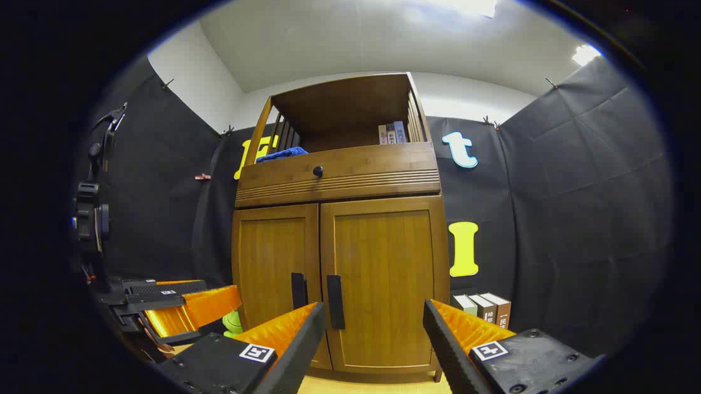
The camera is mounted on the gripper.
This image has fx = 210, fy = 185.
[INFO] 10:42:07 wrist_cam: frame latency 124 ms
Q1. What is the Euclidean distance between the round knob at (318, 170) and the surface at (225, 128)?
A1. 1294 millimetres

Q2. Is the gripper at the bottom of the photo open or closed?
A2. Open

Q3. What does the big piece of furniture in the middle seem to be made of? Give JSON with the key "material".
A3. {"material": "wood"}

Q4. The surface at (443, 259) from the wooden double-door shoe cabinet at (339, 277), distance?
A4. 223 millimetres

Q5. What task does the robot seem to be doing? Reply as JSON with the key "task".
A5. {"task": "approaching a wooden cabinet, possibly to open its doors"}

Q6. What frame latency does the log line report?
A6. 124 ms

